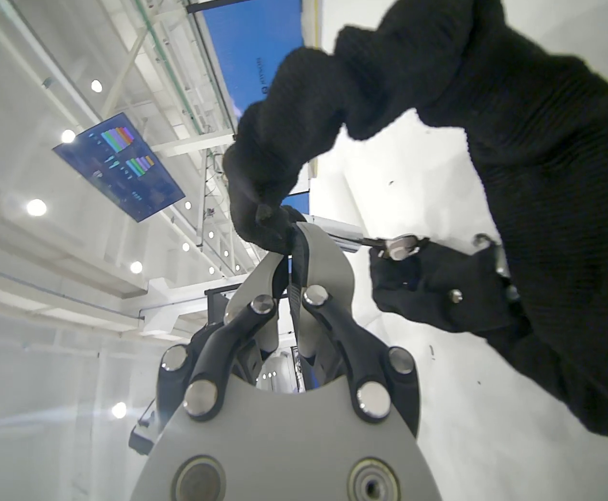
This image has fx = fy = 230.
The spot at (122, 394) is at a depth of 3.75 metres.
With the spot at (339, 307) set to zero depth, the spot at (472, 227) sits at 0.04 metres.
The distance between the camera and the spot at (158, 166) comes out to 2.85 metres.
